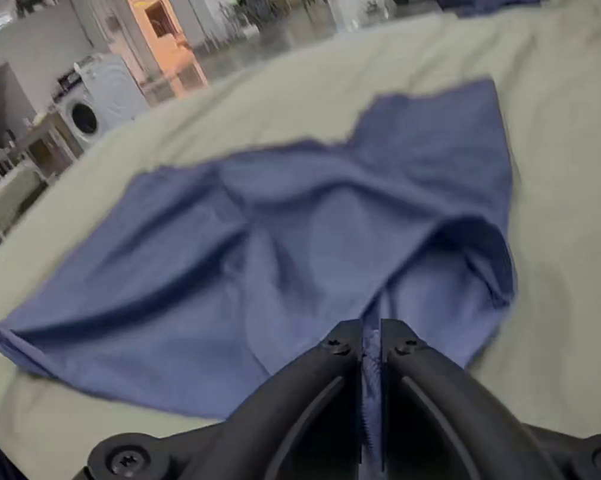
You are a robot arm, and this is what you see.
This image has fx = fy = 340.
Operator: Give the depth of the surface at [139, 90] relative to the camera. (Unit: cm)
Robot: It's about 294.4 centimetres away.
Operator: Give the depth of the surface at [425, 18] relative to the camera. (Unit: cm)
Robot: It's about 75.8 centimetres away.
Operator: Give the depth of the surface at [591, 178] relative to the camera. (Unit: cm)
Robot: It's about 20.7 centimetres away.
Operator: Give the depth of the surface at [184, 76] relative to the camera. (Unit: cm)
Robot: It's about 526.9 centimetres away.
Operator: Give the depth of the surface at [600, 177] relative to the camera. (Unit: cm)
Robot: It's about 20.2 centimetres away.
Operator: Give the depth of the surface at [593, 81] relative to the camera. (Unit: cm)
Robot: It's about 27.7 centimetres away.
